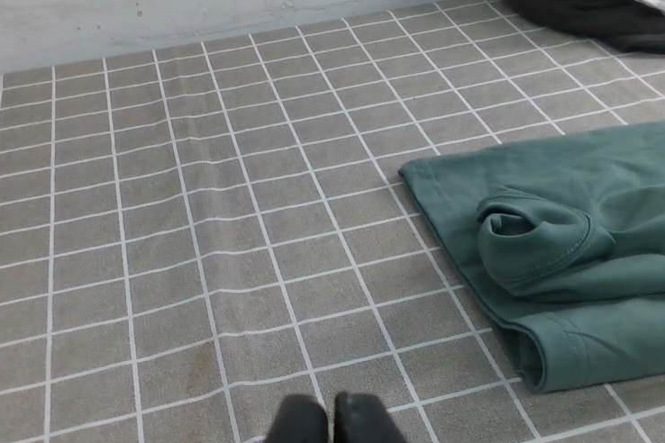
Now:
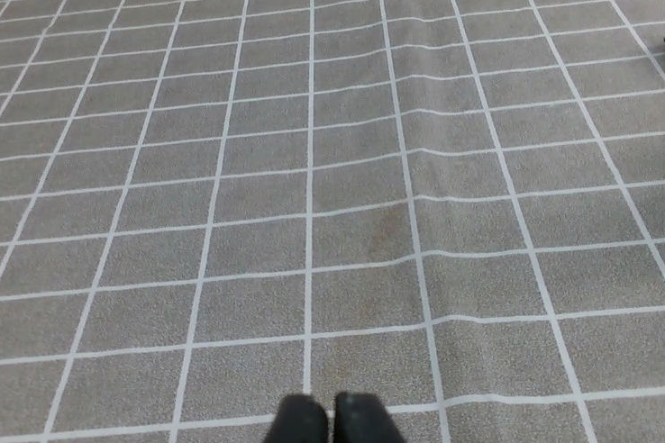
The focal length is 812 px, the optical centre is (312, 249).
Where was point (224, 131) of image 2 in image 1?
[50, 287]
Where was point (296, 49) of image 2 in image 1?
[105, 198]
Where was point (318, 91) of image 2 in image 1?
[129, 239]
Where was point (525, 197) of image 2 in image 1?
[304, 324]
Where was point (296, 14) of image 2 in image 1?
[101, 162]
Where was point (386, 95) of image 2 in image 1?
[187, 239]
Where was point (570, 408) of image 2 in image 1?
out of view
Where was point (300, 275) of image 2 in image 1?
[132, 418]
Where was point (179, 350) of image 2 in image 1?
out of view
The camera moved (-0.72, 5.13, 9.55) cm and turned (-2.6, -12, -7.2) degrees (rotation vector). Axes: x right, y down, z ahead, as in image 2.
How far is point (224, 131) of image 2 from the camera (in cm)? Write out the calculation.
In image 1: (50, 287)
Lens distortion: small
Without the rotation = (50, 287) rotated by (2.6, 12, 7.2) degrees = (228, 228)
Disparity in y = 228 - 131 = 97 px
Pixels from centre = 228 - 249 = -21 px
Depth = (focal length * move down - pixels from centre * move ahead) / disparity = (812 * 5.13 - (-21) * 9.55) / 97 = (4165.56 - (-200.55)) / 97 = 4366.11 / 97 = 45.0 cm
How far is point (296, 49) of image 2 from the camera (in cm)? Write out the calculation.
In image 1: (105, 198)
Lens distortion: small
Without the rotation = (105, 198) rotated by (2.6, 12, 7.2) degrees = (288, 148)
Disparity in y = 148 - 49 = 99 px
Pixels from centre = 148 - 249 = -101 px
Depth = (focal length * move down - pixels from centre * move ahead) / disparity = (812 * 5.13 - (-101) * 9.55) / 99 = (4165.56 - (-964.55)) / 99 = 5130.11 / 99 = 51.8 cm
